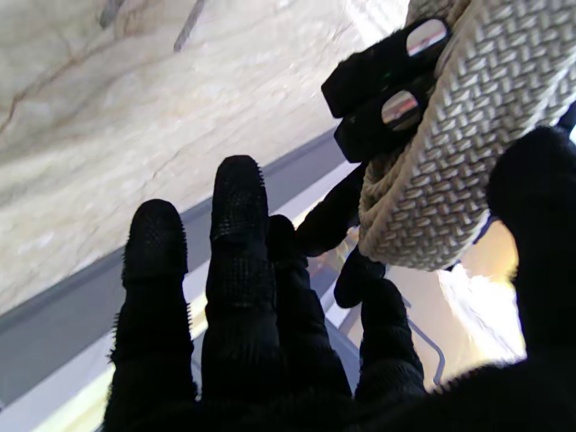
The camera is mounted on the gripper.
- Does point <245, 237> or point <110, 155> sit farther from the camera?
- Point <110, 155>
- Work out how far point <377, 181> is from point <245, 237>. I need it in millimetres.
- 61 mm
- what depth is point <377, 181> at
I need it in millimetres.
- 129 mm
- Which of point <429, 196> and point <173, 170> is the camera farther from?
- Point <173, 170>
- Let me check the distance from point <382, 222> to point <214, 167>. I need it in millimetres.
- 363 mm
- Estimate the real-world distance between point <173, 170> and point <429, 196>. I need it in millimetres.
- 313 mm
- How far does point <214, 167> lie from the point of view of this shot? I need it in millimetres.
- 448 mm
